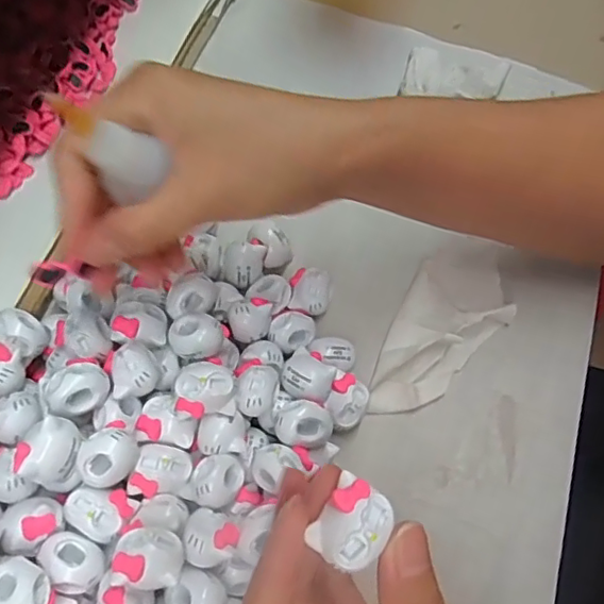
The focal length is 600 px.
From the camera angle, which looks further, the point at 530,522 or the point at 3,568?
the point at 530,522

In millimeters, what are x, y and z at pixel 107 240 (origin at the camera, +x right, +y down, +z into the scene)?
(-70, -21, 217)

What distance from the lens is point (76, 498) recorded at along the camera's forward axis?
236mm

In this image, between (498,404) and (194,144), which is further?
(498,404)

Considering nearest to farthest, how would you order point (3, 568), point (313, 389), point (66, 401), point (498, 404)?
point (3, 568)
point (66, 401)
point (313, 389)
point (498, 404)

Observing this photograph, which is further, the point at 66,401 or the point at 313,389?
the point at 313,389

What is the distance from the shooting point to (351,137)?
0.737ft

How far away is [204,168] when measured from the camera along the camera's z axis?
0.704 feet

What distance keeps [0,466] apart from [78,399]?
0.039m

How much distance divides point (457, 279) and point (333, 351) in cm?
9.1

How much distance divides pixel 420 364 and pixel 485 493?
2.74 inches

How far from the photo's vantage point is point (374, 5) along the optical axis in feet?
1.597

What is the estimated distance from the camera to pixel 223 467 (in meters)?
0.247

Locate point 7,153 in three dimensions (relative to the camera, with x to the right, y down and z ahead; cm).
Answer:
(-16.0, -8.0, 33.2)

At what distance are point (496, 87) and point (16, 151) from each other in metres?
0.297

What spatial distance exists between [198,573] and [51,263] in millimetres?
131

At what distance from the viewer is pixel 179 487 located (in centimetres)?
24.7

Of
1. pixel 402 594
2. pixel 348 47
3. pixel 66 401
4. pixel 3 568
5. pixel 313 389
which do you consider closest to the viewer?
pixel 402 594

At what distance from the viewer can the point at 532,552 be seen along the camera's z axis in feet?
0.878

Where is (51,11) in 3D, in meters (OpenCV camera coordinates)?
(-0.151, -0.174, 0.372)

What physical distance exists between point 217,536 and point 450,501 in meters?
0.114

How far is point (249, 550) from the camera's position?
233mm

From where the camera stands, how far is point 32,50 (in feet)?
1.178
